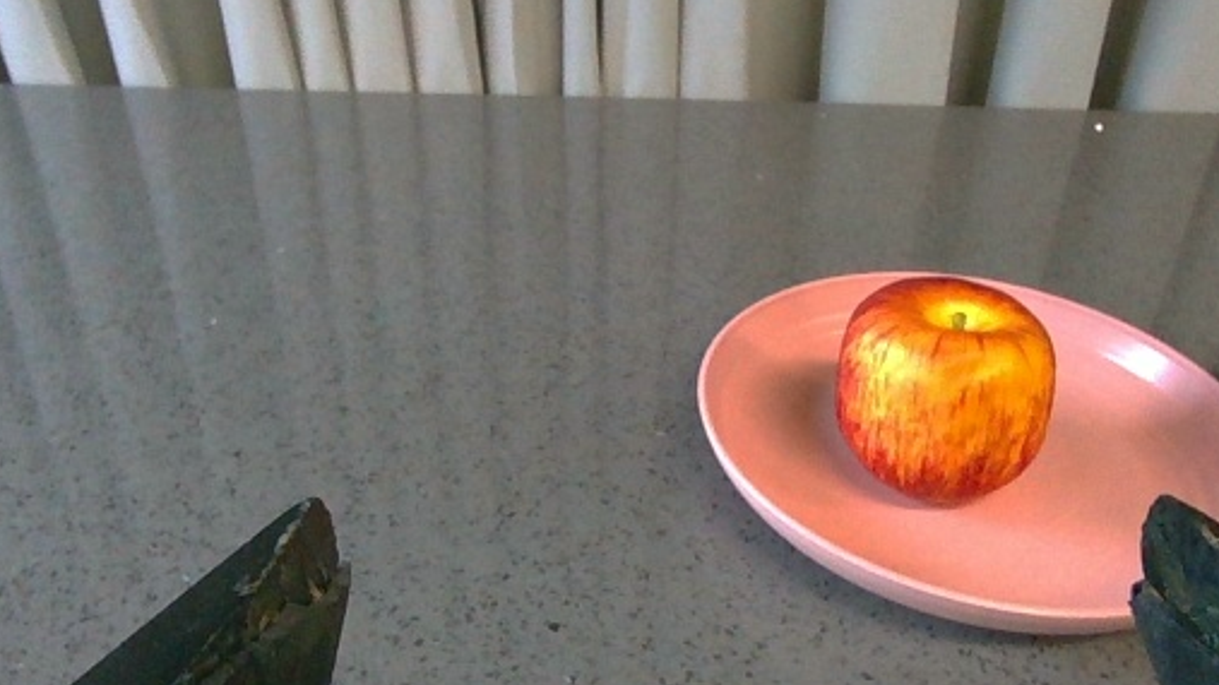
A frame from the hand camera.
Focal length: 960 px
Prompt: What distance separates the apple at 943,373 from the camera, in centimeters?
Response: 29.1

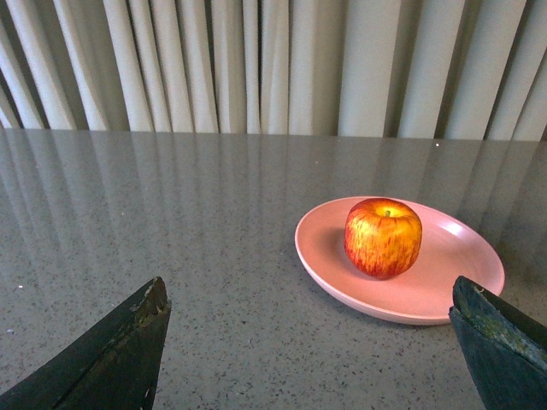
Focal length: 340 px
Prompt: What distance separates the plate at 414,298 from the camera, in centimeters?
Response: 30.6

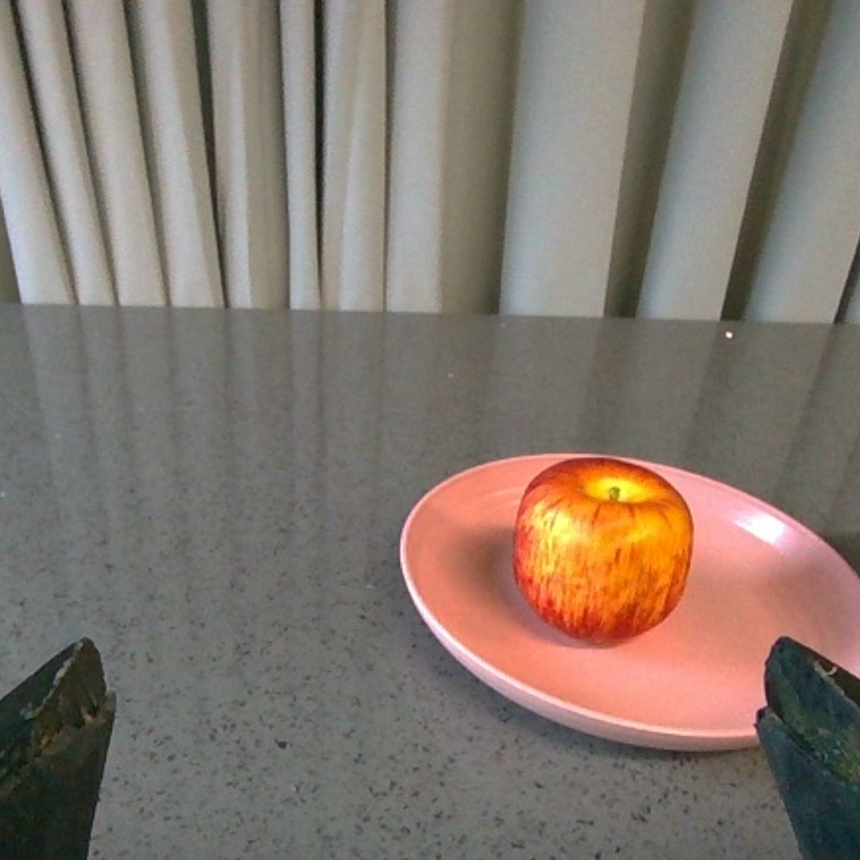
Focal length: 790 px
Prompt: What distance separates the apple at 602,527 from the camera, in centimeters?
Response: 29.2

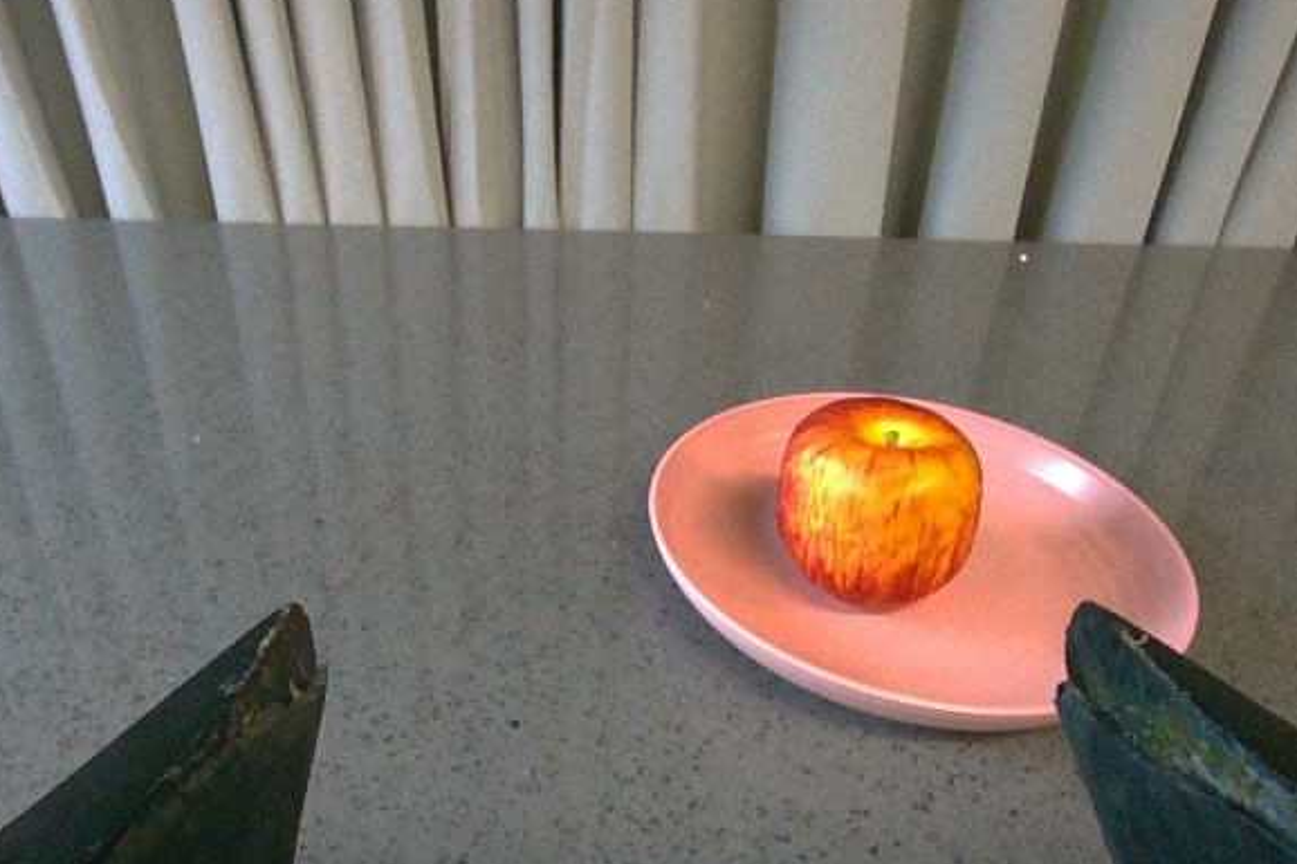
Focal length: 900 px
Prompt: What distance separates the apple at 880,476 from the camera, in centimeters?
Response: 29.1

